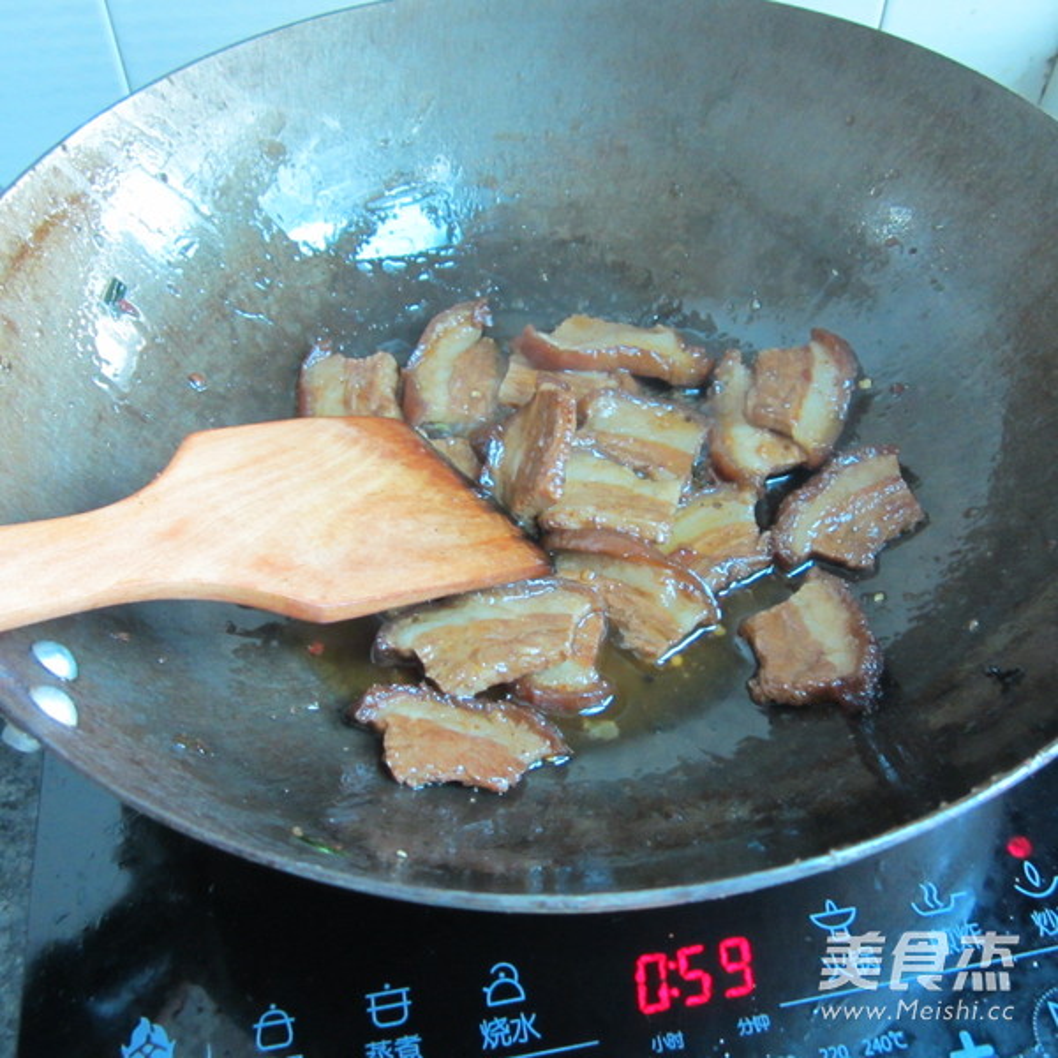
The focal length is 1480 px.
Out of the digital display and the braised pork chunk at x=489, y=633, which is closer in?
[1] the braised pork chunk
[2] the digital display
Answer:
2
I'd like the real length of the digital display, please.
[1] 1.5 centimetres
[2] 5.7 centimetres
[3] 2.9 centimetres
[4] 0.8 centimetres
Answer:
3
Measure longest side of the braised pork chunk at x=489, y=633.
[1] 6.5 centimetres
[2] 9.6 centimetres
[3] 4.4 centimetres
Answer:
1
How wide does the hand have to open to take the braised pork chunk at x=489, y=633 in cm?
Answer:
2.7 centimetres
how far is the digital display at x=693, y=976 from the braised pork chunk at x=489, y=633 in real life
[1] 22.1 centimetres
[2] 11.1 centimetres
Answer:
2
